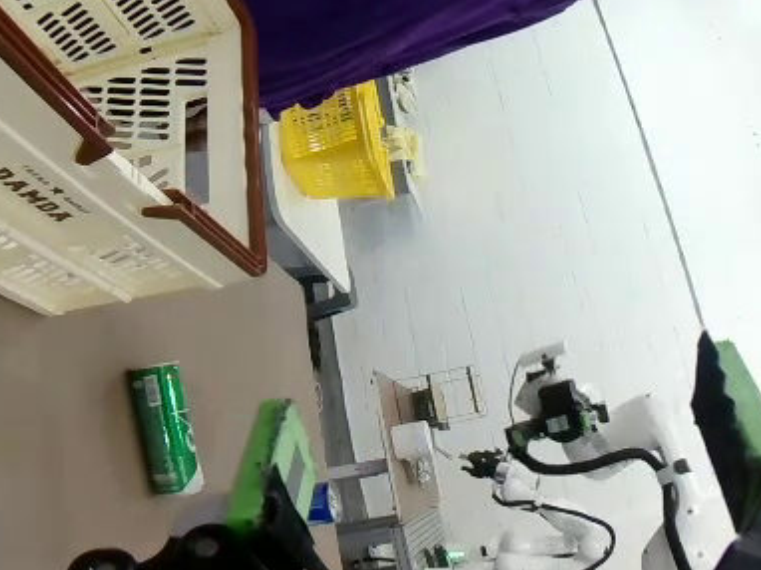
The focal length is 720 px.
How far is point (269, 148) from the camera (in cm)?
139.8
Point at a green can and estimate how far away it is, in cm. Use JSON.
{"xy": [160, 401], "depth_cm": 64.9}
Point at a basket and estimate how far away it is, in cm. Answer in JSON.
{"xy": [333, 142], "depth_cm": 143.5}
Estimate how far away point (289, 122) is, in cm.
148.2
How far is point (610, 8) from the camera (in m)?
5.070
